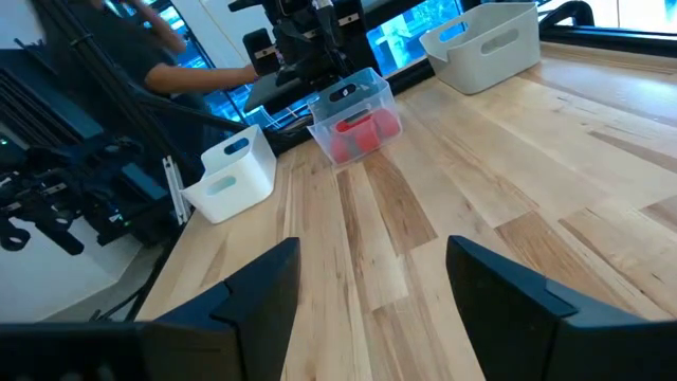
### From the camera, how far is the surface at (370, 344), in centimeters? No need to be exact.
26 cm

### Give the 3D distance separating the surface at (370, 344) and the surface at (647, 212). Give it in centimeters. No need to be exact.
22 cm

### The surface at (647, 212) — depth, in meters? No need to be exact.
0.24 m

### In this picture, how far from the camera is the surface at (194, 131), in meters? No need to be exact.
0.75 m

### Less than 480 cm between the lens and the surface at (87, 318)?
Yes

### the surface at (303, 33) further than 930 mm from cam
No

